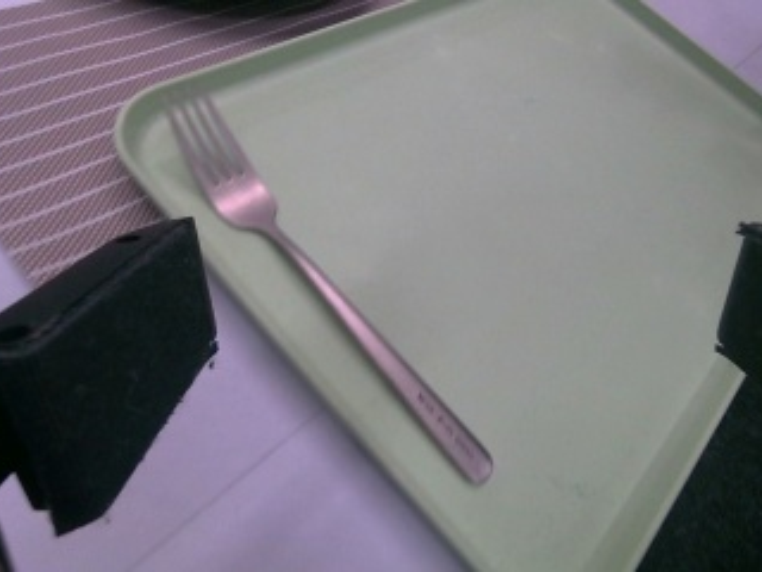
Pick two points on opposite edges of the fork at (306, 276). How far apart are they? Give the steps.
Real size ≈ 20.2 cm
Edges: (173, 107), (470, 483)
Size in the image = sqrt((470 - 173)^2 + (483 - 107)^2) = 479 px
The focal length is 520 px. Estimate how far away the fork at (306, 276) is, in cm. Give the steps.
Depth = focal length * real size / size in the image = 520 * 20.2 / 479 = 21.9 cm
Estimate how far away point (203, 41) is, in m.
0.260
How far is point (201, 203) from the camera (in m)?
0.211
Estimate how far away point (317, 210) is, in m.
0.225
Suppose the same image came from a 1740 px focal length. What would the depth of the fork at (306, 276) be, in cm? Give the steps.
Depth = focal length * real size / size in the image = 1740 * 20.2 / 479 = 73.4 cm
